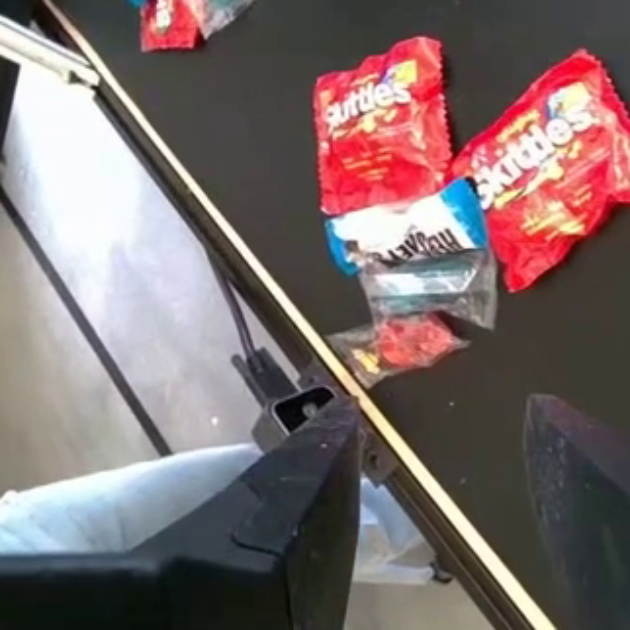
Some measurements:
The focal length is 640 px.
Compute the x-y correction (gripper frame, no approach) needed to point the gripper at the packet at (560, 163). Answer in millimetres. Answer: It's 57 millimetres to the right and 23 millimetres up in the gripper's frame.
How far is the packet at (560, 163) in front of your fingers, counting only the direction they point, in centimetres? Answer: It's 16.6 centimetres.
